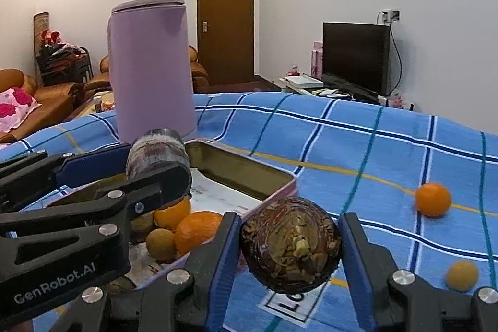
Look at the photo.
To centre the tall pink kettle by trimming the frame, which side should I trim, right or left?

Right

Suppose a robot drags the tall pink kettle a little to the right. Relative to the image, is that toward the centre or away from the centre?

Toward the centre

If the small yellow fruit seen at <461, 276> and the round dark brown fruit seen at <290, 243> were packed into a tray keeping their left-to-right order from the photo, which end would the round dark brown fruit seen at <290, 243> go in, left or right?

Left

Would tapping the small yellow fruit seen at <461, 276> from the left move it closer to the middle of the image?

No

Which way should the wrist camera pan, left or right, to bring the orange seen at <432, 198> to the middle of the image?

Right

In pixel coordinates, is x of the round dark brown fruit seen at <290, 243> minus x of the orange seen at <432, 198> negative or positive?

Negative

